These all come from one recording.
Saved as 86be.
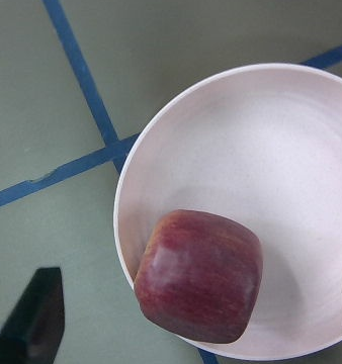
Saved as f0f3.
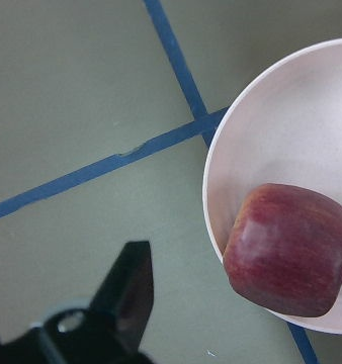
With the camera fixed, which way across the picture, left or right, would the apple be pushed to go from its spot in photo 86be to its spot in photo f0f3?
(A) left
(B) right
B
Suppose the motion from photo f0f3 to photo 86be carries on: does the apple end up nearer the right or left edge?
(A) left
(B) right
A
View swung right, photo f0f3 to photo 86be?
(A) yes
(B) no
A
